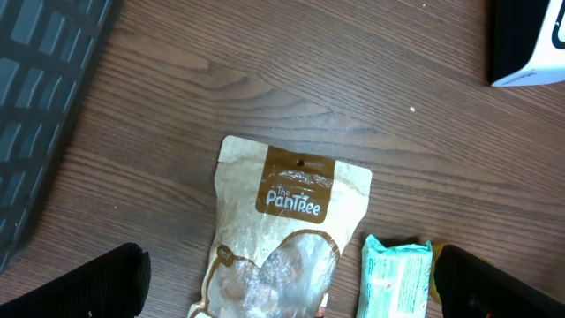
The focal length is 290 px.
- distance from camera to the spot at (x=531, y=166): 13.2 inches.
- estimated depth of the spot at (x=531, y=294): 2.5 inches.
- the spot at (x=478, y=65) observed depth: 12.5 inches.
- the spot at (x=460, y=223) distance to camera: 12.9 inches.
- Euclidean distance the spot at (x=382, y=85) to the spot at (x=270, y=206): 6.9 inches.
- the spot at (x=270, y=206) z distance from camera: 10.4 inches.
